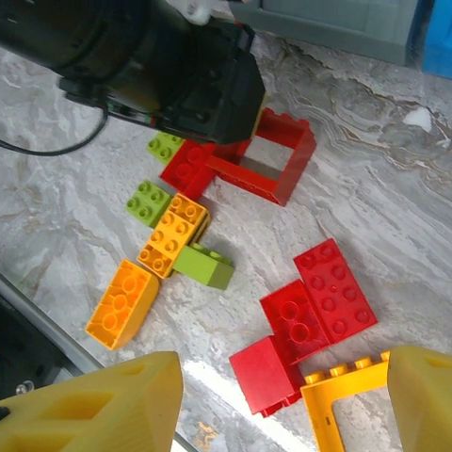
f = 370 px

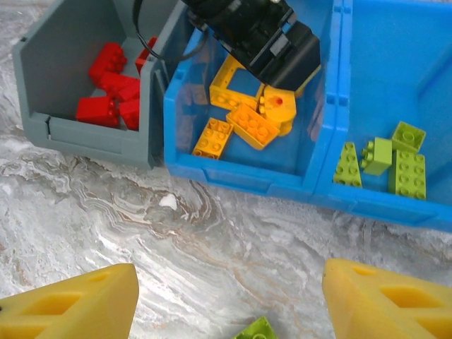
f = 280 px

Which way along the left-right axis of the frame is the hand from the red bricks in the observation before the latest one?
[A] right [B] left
B

